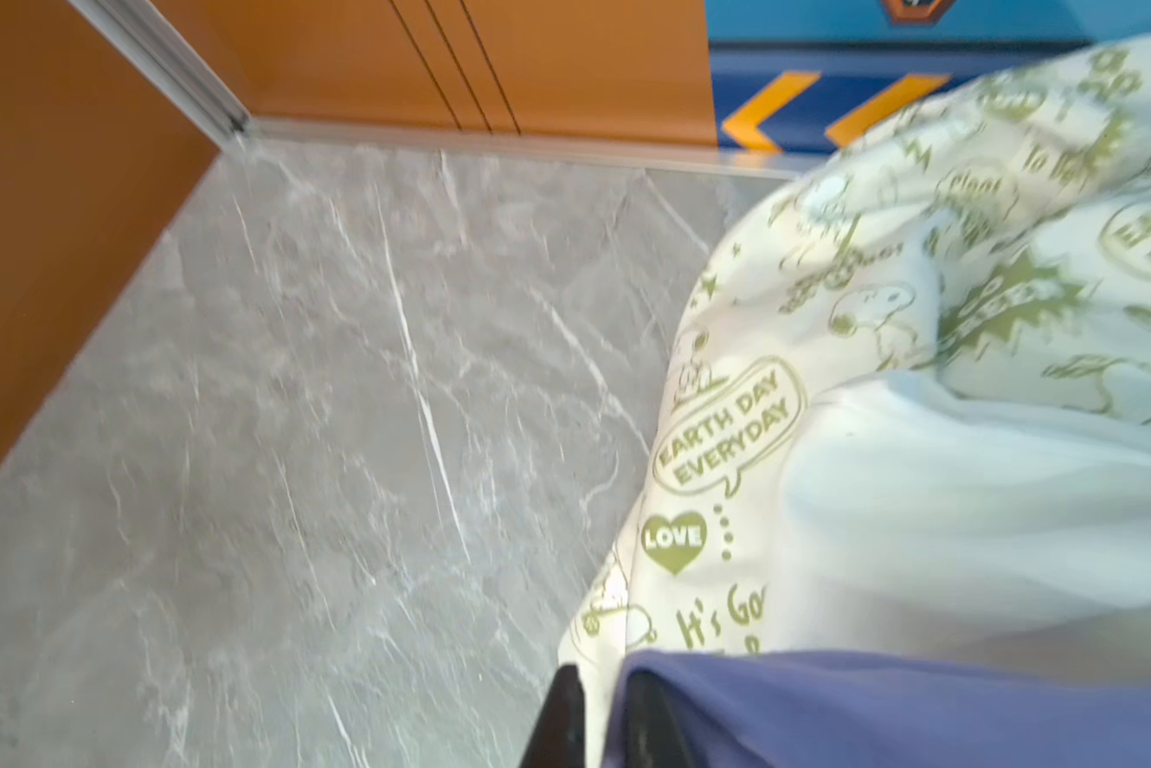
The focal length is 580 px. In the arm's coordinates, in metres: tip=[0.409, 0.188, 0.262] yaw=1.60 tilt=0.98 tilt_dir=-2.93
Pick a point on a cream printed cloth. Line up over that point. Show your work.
Cream printed cloth: at (962, 287)
Going straight down, the gripper lands at: (722, 687)
Error right in the picture ≈ 0.133 m
Error up in the picture ≈ 0.152 m
Picture right, in the arm's axes = (cos(yaw), sin(yaw)) = (cos(1.60), sin(1.60)) = (-0.029, 1.000)
Picture up, in the arm's axes = (-sin(yaw), cos(yaw)) = (-1.000, -0.029)
Move = error right × picture right + error up × picture up = 0.133 × (-0.029, 1.000) + 0.152 × (-1.000, -0.029) = (-0.156, 0.129) m
Goal = tip + move = (0.409, 0.188) + (-0.156, 0.129) = (0.253, 0.317) m
Length of the move = √((-0.156)² + 0.129²) = 0.202 m
Lined up to begin with (within 0.02 m)? 0.202 ≥ 0.02, so no
